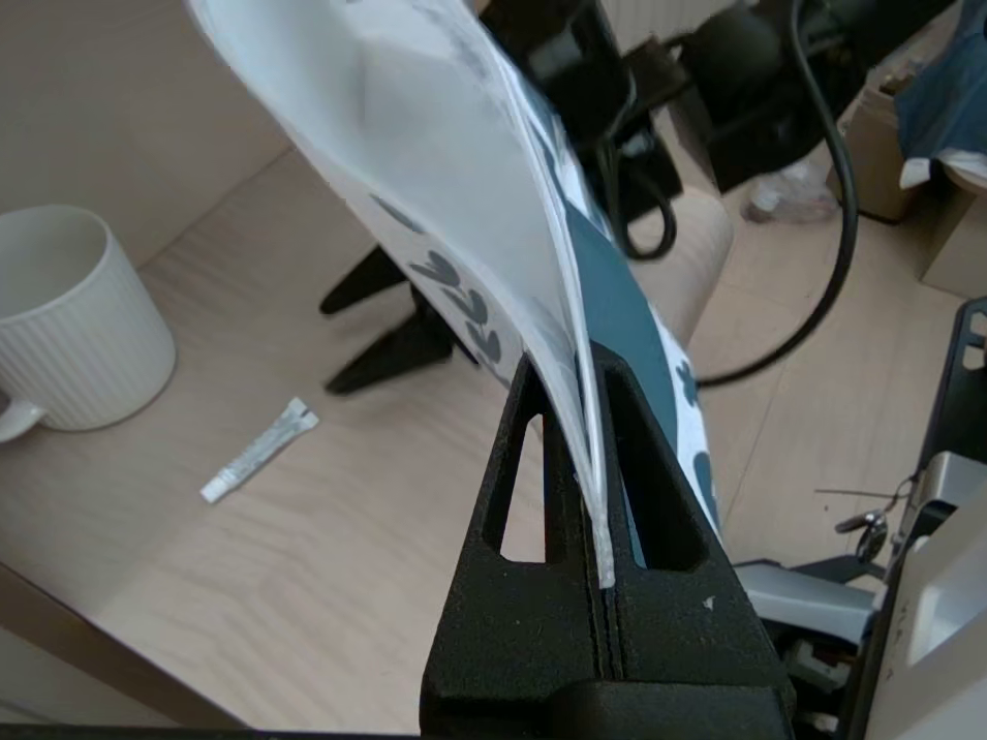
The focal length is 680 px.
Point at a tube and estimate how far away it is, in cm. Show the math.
Location: (258, 450)
Opposite edges: (209, 504), (309, 407)
Span in the image = √((309 - 209)² + (504 - 407)²) = 139 px
True span ≈ 7.5 cm
Distance = focal length · true span / span in the image = 680 · 7.5 / 139 = 36.7 cm
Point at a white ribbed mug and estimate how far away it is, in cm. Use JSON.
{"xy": [48, 320], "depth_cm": 33.6}
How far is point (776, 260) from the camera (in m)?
1.493
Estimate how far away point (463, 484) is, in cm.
37.2
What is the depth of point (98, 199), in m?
0.460
